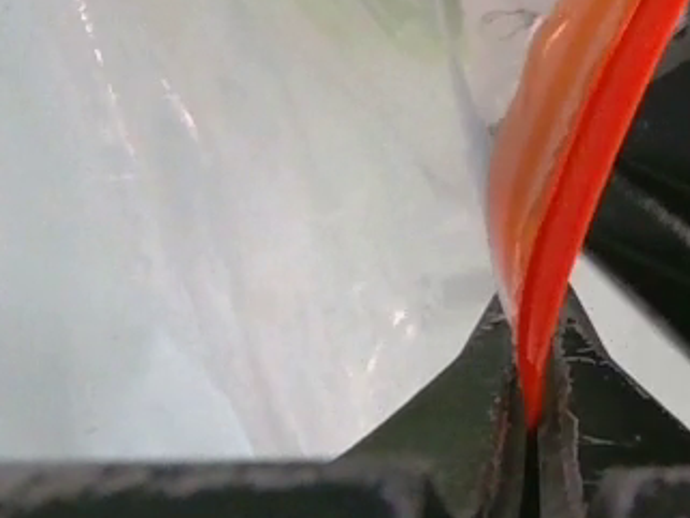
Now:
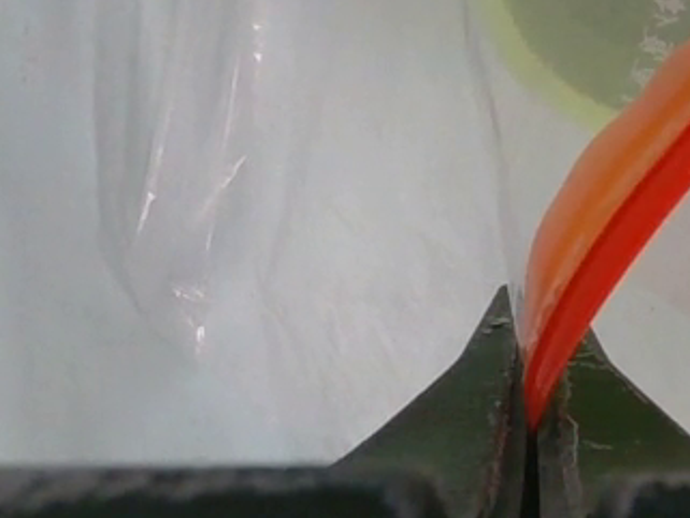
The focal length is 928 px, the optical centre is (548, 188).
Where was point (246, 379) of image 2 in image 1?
[123, 350]
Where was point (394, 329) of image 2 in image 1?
[257, 286]
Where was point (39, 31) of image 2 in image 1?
out of view
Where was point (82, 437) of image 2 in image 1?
out of view
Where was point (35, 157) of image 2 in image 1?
out of view
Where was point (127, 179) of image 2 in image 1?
out of view
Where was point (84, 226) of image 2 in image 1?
out of view
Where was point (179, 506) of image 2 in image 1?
on the gripper
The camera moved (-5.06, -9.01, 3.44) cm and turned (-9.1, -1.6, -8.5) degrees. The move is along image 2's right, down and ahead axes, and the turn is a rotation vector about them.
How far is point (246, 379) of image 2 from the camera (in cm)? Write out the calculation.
Same point in image 1: (123, 350)
Lens distortion: small
Without the rotation = (123, 350) rotated by (9.1, 1.6, 8.5) degrees = (150, 139)
Parallax in y = 139 - 379 = -240 px
Pixels from centre = 139 - 188 = -49 px
Depth = (focal length * move down - pixels from centre * move ahead) / parallax = (928 * (-9.01) - (-49) * 3.44) / (-240) = (-8361.28 - (-168.56)) / (-240) = -8192.72 / (-240) = 34.1 cm
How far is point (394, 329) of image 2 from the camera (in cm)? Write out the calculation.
Same point in image 1: (257, 286)
Lens distortion: small
Without the rotation = (257, 286) rotated by (9.1, 1.6, 8.5) degrees = (285, 97)
Parallax in y = 97 - 329 = -232 px
Pixels from centre = 97 - 188 = -91 px
Depth = (focal length * move down - pixels from centre * move ahead) / parallax = (928 * (-9.01) - (-91) * 3.44) / (-232) = (-8361.28 - (-313.04)) / (-232) = -8048.24 / (-232) = 34.7 cm
